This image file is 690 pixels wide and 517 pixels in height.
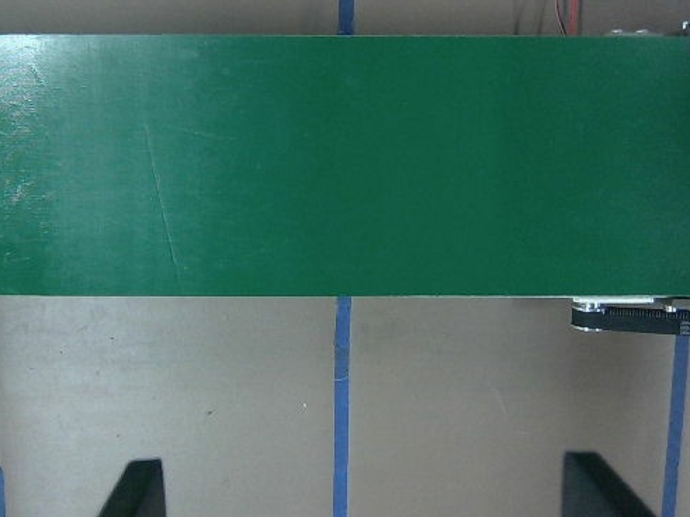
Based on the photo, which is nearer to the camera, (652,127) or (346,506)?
(652,127)

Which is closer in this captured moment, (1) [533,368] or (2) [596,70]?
(2) [596,70]

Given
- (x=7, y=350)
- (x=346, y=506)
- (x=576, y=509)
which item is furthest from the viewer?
(x=346, y=506)

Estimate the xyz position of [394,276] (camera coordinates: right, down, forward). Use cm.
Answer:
(2.8, 1.0, 38.0)

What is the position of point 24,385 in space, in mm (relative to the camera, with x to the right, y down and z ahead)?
(-226, 90, 454)

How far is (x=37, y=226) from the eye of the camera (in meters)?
0.367

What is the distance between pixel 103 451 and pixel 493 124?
0.347 metres

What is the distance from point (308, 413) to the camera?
46.8cm

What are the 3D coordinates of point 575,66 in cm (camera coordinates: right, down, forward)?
(12.8, -10.7, 36.8)

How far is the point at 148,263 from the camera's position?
373 millimetres

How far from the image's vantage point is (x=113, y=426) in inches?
18.18

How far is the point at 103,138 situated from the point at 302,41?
4.94 inches

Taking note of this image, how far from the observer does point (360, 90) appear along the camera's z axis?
14.35 inches

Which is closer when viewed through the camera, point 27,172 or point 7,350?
point 27,172

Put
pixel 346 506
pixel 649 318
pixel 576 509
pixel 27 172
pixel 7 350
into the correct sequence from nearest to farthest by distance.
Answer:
pixel 576 509 → pixel 27 172 → pixel 649 318 → pixel 7 350 → pixel 346 506

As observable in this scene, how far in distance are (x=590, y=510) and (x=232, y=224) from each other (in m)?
0.273

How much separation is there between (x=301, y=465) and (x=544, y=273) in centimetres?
22.1

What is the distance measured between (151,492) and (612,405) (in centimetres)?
41.8

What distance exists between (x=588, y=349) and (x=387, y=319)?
5.64 inches

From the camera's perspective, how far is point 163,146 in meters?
0.365

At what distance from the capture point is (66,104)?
359 mm

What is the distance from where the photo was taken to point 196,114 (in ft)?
1.191

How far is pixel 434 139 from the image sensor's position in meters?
0.371
